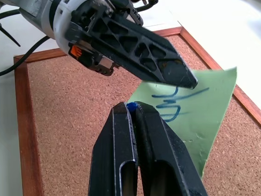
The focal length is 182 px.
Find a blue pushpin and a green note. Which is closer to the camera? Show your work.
Blue pushpin: at (131, 107), depth ≈ 8.9 cm
Green note: at (191, 107), depth ≈ 11.5 cm
Comparison: 8.9 < 11.5
Closer: blue pushpin
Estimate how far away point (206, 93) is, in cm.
11.5
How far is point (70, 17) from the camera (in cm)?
13.2
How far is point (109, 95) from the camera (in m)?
0.241
